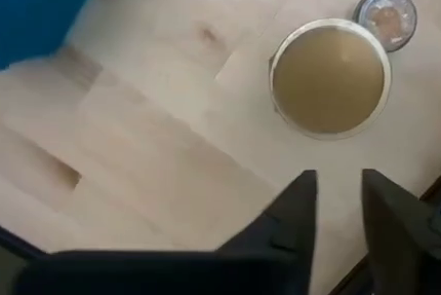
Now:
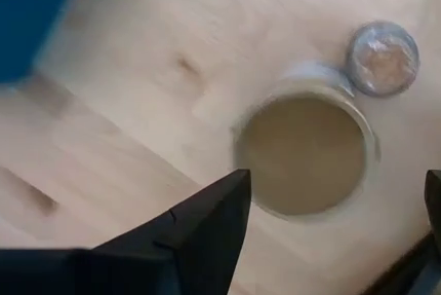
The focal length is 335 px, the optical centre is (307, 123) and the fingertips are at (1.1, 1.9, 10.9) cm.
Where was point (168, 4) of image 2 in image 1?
out of view
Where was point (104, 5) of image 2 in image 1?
out of view
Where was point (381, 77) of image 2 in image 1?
[385, 32]
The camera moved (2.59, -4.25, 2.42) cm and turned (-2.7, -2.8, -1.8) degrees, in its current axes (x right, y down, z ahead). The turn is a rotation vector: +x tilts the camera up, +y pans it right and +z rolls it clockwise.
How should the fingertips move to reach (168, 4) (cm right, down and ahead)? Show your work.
Same point in image 1: out of view, so can't triangulate
Depth ~ 22.8 cm
Right of the camera = (x - centre x) * depth / focal length = (168 - 307) * 22.8 / 335 = -9.5 cm
Down from the camera = (y - centre y) * depth / focal length = (4 - 123) * 22.8 / 335 = -8.1 cm
From the fingertips = (right, down, depth) - fingertips = (-9.5, -8.1, 22.8) - (1.1, 1.9, 10.9) = (-10.6, -10.0, 11.9) cm
Would closing now pinch that exact spot? no
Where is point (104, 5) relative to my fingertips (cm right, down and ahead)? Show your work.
Same point in image 1: out of view, so can't triangulate
Depth ~ 23.1 cm
Right of the camera ~ -14.2 cm
Down from the camera ~ -8.2 cm
From the fingertips = (right, down, depth) - fingertips = (-14.2, -8.2, 23.1) - (1.1, 1.9, 10.9) = (-15.3, -10.1, 12.2) cm
Would closing now pinch that exact spot? no
